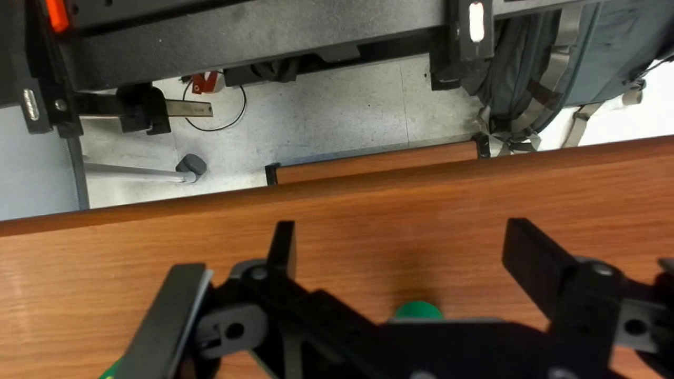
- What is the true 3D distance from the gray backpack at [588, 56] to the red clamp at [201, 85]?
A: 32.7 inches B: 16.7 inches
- A
